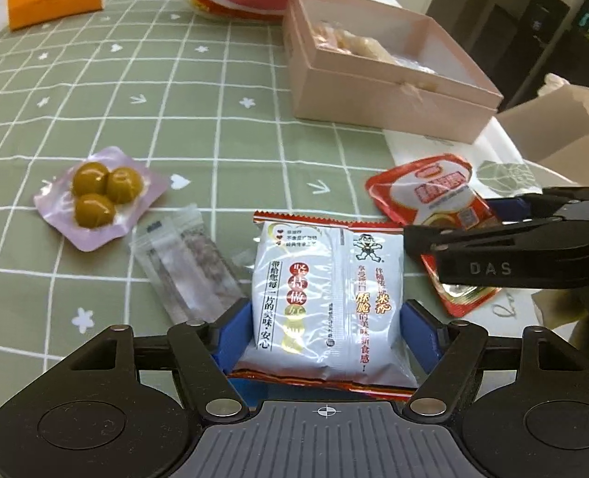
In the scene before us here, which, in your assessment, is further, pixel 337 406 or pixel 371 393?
pixel 371 393

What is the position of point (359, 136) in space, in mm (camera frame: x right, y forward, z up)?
(56, 290, 89)

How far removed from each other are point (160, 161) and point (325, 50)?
0.483 ft

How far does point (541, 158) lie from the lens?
0.56 m

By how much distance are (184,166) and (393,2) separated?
0.55m

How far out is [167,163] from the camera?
0.23 metres

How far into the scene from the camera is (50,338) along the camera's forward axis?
0.15 m

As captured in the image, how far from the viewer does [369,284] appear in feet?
0.50

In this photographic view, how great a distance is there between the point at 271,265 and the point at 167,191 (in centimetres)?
10.6

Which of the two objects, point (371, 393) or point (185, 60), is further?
point (185, 60)

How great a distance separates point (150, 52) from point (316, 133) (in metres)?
0.21

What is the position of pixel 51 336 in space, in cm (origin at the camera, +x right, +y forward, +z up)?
(-13.6, 15.3, -5.5)

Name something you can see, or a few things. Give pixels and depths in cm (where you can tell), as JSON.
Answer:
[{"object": "white snack packet", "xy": [324, 297], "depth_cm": 14.7}, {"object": "clear sachet", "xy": [185, 269]}]

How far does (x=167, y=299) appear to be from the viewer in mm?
180

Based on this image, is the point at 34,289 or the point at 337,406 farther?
the point at 34,289

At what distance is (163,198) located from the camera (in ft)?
0.70

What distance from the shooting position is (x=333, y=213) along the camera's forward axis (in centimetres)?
23.4

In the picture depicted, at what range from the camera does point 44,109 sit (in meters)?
0.24
